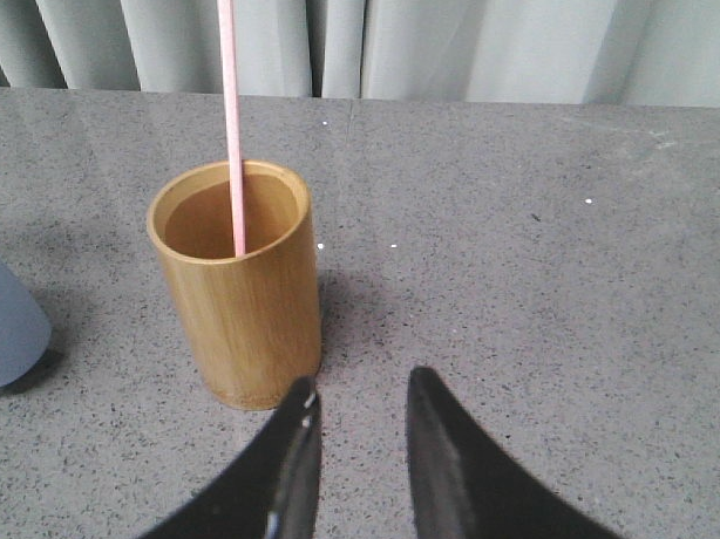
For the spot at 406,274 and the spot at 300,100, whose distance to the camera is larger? spot at 300,100
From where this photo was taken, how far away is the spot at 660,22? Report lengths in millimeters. 590
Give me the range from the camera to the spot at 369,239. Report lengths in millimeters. 463
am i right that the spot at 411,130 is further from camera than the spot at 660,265 yes
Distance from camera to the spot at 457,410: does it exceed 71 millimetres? yes
